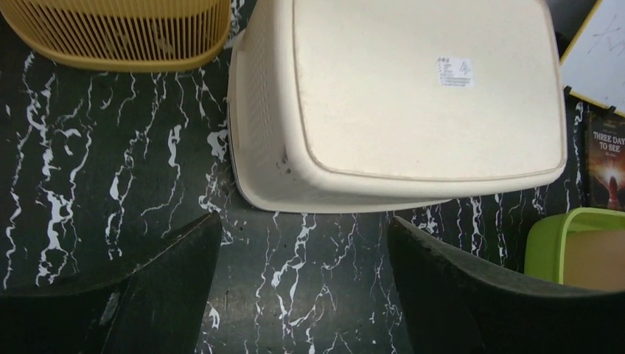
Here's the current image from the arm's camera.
**Would the white sticker located at (452, 71) be more than 240 mm from the camera in this shot? Reply YES or NO.**
YES

**Could you estimate how far the dark book located at (606, 166) is from the camera? I need it in millimetres.**
About 683 mm.

**What's the camera's distance to the spot at (91, 161)? I need it in millimetres.**
It's roughly 362 mm from the lens.

**Tell me if the spot at (507, 126) is nearer to the camera than 730 mm. Reply YES or NO.**
YES

**Which object has the greater depth, the spot at (257, 94) or the spot at (601, 46)?**
The spot at (601, 46) is more distant.

**From the camera's viewpoint, is the spot at (463, 279) closer in than the spot at (590, 85)? Reply YES or NO.**
YES

